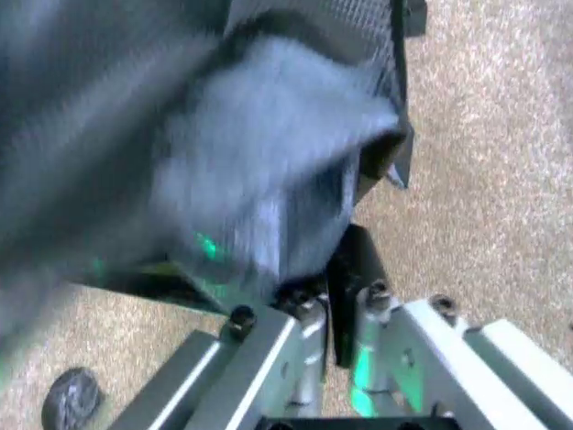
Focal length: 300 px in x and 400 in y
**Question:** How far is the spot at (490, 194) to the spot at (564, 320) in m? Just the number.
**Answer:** 0.113

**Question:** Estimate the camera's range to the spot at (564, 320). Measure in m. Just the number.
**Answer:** 0.293

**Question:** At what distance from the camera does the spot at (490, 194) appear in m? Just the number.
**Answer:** 0.331

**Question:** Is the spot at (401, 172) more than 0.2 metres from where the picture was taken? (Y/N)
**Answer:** Y.

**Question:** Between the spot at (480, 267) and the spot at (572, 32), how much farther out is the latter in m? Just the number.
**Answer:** 0.051

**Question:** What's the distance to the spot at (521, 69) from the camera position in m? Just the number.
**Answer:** 0.363

